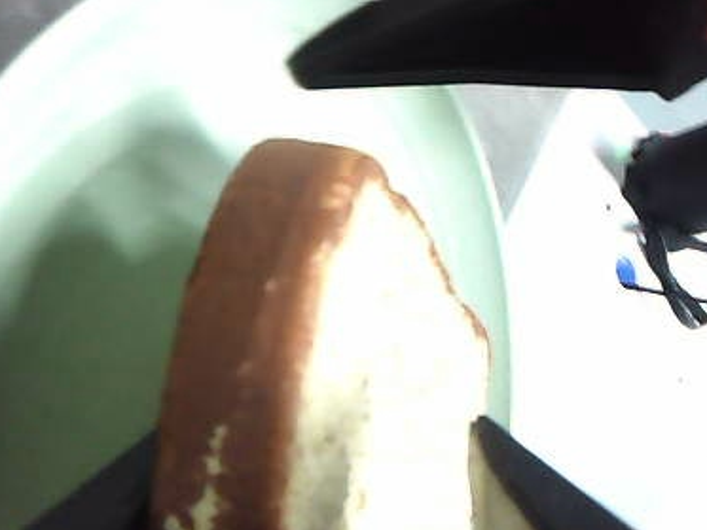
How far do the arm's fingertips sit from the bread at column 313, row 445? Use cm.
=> 3.1 cm
